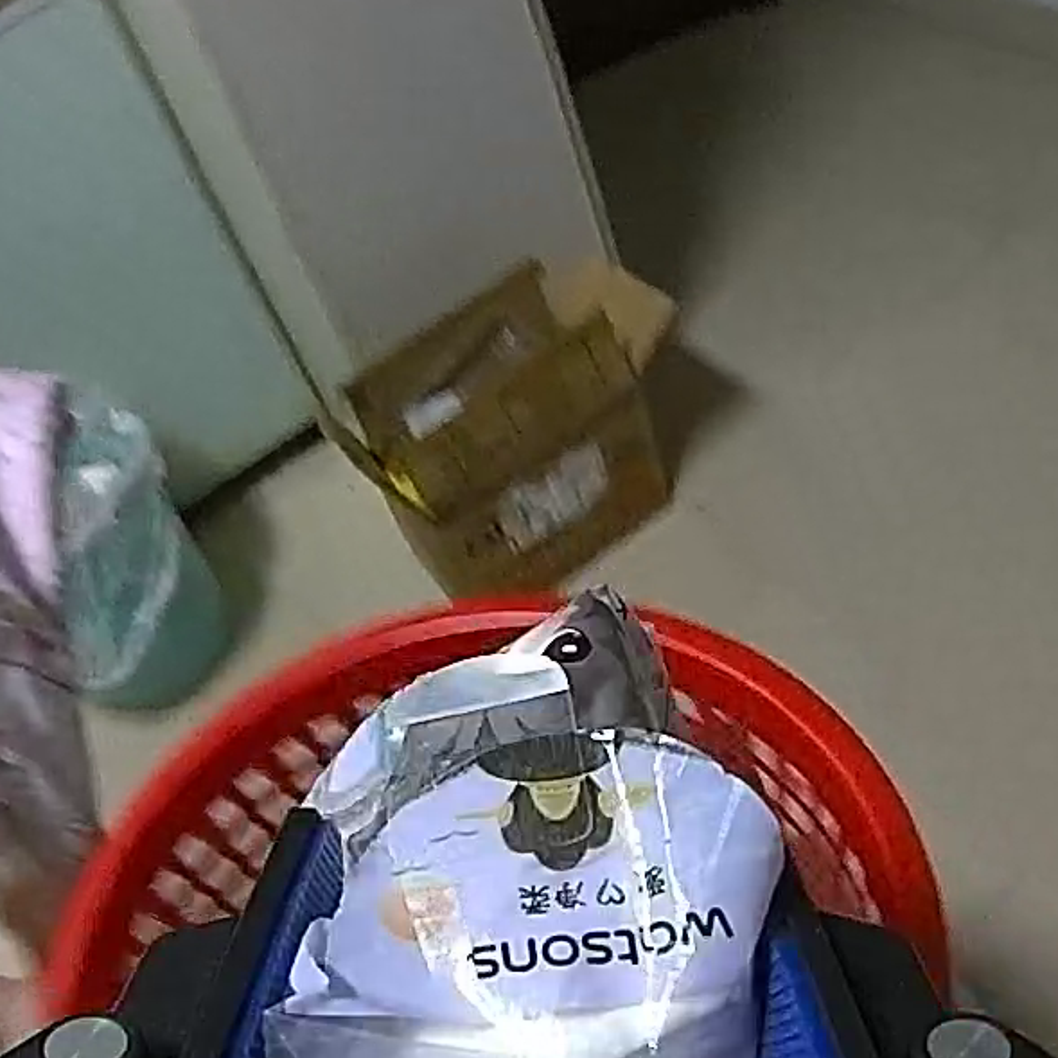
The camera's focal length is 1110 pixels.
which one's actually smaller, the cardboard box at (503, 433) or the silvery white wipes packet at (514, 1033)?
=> the silvery white wipes packet
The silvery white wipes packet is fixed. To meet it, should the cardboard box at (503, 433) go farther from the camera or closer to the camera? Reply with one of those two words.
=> closer
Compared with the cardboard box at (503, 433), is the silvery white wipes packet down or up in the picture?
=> down
